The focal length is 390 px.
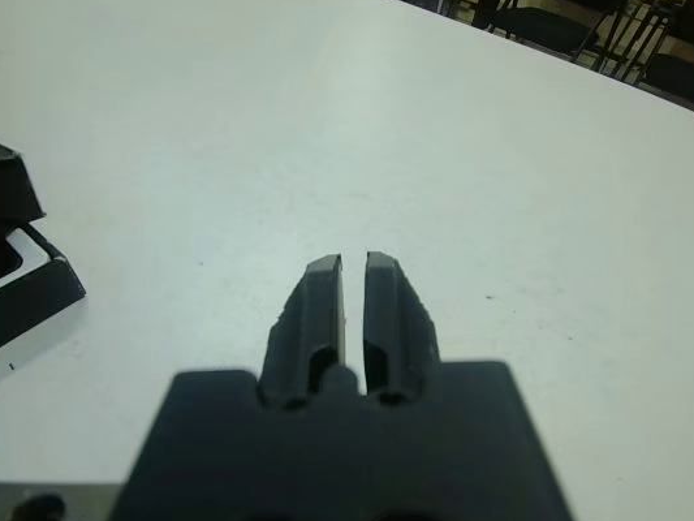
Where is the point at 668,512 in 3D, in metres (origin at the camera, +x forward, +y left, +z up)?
(0.124, -0.111, -0.087)

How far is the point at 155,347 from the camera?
0.471 feet

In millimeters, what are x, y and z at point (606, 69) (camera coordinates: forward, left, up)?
(2535, -1688, 1242)

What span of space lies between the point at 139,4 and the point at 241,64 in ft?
0.587

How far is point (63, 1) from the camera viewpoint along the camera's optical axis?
0.399 metres

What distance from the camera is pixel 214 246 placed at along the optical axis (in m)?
0.184

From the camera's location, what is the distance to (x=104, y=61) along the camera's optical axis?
310 mm

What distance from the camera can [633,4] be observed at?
2.342m

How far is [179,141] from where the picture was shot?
24.4cm

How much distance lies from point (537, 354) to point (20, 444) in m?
0.189

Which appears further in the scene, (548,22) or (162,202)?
(548,22)

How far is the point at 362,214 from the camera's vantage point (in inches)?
8.52

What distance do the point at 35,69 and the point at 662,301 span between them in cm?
43.4

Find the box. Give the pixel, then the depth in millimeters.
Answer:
(0, 302), 128 millimeters

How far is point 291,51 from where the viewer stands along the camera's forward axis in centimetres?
37.6

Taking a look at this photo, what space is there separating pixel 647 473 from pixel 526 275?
0.096 metres

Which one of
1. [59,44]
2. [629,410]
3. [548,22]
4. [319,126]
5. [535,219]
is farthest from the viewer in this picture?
[548,22]

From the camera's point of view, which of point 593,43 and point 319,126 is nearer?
point 319,126
